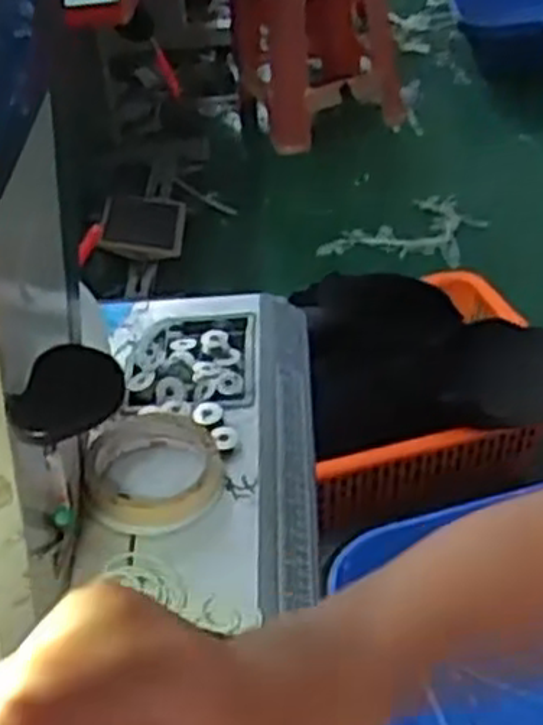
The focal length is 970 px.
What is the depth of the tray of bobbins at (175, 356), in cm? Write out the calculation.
Opposite edges: (115, 355), (247, 355)
Physical size ~ 10.3 cm
Apparent size = 247 - 115 = 132 px
Distance = focal length * physical size / apparent size = 970 * 10.3 / 132 = 75.7 cm
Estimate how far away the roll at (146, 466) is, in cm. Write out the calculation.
Opposite edges: (84, 476), (224, 476)
Physical size ~ 9.4 cm
Apparent size = 224 - 84 = 140 px
Distance = focal length * physical size / apparent size = 970 * 9.4 / 140 = 65.1 cm
